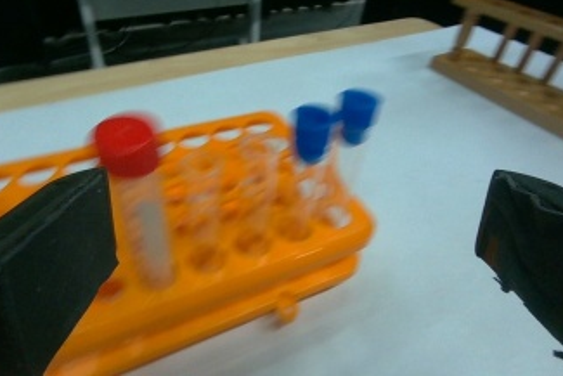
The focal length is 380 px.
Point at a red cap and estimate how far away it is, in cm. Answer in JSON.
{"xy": [125, 144], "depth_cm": 10.9}
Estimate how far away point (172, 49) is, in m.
1.90
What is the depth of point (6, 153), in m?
0.29
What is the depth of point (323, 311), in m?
0.21
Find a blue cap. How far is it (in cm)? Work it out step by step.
Pixel: (314, 118)
Endpoints: (314, 106), (314, 163)
Size in pixels = 163 − 106 = 57 px
Real size ≈ 2.2 cm
Depth = focal length × real size ÷ size in pixels = 380 × 2.2 ÷ 57 = 14.7 cm
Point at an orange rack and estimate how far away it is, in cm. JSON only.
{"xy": [141, 321], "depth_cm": 15.2}
